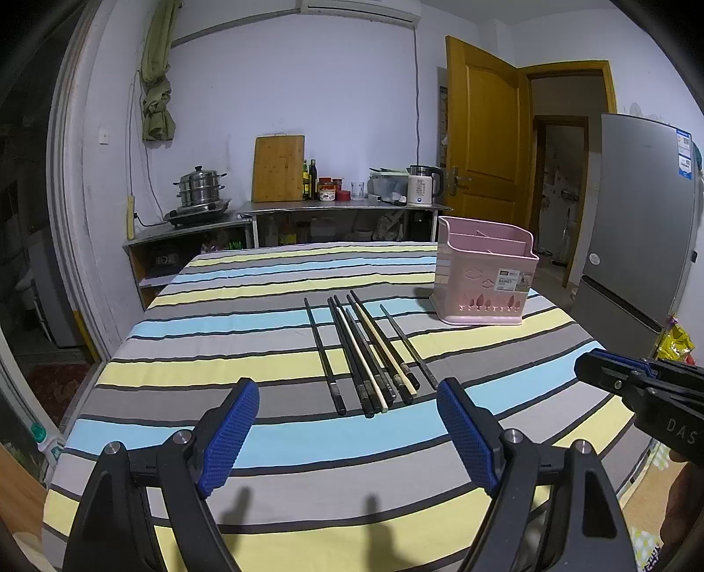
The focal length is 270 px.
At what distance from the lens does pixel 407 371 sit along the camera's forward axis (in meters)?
0.279

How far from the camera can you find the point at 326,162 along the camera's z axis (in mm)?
1573

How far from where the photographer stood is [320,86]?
51.50 inches

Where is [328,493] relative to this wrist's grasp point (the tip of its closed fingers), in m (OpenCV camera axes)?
(-0.015, 0.101, 0.033)

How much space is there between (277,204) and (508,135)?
64.97 inches

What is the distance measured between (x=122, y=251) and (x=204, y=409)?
134.2 cm

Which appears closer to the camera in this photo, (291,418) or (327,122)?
(291,418)

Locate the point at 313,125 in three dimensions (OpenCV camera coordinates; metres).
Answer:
(-0.226, -1.168, 1.435)

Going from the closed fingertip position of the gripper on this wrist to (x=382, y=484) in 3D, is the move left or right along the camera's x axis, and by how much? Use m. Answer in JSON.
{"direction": "right", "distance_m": 0.026}

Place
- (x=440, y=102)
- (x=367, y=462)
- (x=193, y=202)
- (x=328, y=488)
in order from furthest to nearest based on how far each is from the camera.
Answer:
(x=440, y=102) → (x=193, y=202) → (x=367, y=462) → (x=328, y=488)

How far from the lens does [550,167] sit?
98.12 inches

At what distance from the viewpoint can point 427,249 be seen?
2.322 ft

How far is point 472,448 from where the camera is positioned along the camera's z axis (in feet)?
0.241

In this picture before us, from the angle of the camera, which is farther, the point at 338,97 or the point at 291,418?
the point at 338,97

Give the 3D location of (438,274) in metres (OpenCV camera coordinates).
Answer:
(0.139, -0.052, 0.403)

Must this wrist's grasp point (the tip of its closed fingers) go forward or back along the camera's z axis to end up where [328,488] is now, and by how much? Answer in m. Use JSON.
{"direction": "forward", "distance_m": 0.037}

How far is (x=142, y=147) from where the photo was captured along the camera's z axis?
3.421 feet

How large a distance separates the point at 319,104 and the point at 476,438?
1888 millimetres

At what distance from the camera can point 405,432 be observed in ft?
0.701

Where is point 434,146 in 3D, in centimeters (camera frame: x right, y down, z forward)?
(63.8, -118.8, 166.6)

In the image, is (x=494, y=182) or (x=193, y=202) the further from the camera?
(x=494, y=182)

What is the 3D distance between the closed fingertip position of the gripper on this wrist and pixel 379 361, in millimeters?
175

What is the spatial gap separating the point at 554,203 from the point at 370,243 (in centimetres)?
368.2

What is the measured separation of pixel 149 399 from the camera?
0.730 ft

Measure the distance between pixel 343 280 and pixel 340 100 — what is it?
158.3cm

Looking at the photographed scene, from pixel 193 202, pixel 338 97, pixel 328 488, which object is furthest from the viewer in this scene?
pixel 338 97

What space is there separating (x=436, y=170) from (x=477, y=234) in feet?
3.849
